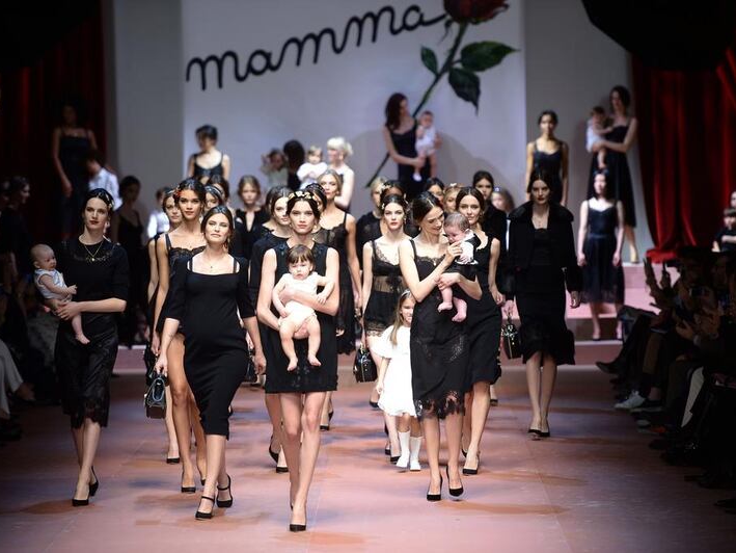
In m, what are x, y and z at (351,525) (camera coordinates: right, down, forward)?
(-0.07, 1.06, 10.91)

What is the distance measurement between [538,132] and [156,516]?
1663 centimetres

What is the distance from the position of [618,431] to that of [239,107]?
13057 millimetres

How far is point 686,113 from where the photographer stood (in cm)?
2760

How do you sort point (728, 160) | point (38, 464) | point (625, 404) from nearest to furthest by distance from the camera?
point (38, 464) < point (625, 404) < point (728, 160)

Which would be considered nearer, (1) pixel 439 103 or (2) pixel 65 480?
(2) pixel 65 480

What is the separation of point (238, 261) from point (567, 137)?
17.0 meters

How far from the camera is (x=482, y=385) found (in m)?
12.5

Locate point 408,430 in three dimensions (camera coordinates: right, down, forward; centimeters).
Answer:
(21, 79, 1315)

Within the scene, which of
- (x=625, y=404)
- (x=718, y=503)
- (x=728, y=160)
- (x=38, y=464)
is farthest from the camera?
(x=728, y=160)

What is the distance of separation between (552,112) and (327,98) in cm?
412

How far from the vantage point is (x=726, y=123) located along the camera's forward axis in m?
27.2

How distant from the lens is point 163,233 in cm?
1278

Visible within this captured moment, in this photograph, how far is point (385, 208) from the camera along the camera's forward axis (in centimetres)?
1354

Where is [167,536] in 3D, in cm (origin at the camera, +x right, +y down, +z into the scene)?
(-82, 107, 1055)

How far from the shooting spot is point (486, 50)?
1077 inches

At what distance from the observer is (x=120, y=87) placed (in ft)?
91.3

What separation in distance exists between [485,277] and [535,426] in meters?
2.13

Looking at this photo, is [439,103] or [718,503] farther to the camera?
[439,103]

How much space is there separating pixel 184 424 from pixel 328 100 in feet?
53.2

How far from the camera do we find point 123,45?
2788 cm

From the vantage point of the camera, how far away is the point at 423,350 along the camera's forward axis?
11694mm

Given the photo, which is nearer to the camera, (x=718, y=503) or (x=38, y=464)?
(x=718, y=503)
